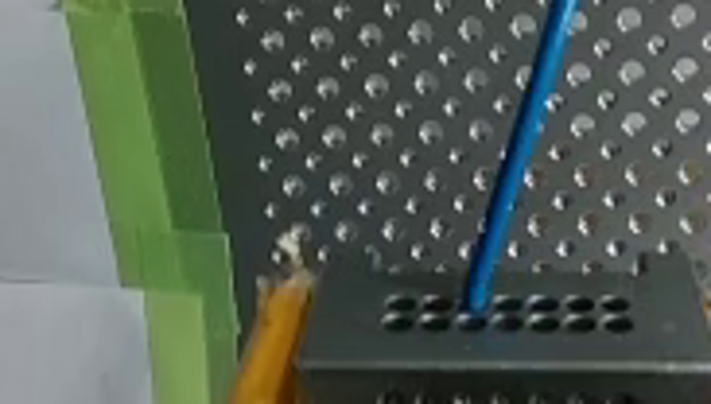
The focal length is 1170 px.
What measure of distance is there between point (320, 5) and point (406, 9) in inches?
1.34

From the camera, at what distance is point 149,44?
0.480 metres

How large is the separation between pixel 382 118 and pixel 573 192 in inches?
3.18

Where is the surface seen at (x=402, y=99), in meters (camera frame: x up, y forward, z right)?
(0.040, 0.459, 0.018)

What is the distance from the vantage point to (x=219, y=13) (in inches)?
18.43

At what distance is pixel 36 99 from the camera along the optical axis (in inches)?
19.80

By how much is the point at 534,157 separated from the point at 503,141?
0.014 m

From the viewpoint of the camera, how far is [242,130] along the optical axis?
48.1cm

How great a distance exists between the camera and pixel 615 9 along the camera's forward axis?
424 millimetres

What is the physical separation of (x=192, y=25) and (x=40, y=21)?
0.065 meters

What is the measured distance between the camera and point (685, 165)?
1.438 ft

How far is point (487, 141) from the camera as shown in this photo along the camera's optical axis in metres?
0.455

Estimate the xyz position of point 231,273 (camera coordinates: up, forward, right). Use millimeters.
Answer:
(-30, 504, -52)

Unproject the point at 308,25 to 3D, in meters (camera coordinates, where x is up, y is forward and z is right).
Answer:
(0.069, 0.459, -0.018)

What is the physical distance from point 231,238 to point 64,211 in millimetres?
74

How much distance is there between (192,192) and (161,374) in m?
0.088

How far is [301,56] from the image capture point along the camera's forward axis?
0.464 metres

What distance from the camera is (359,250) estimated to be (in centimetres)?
48.4
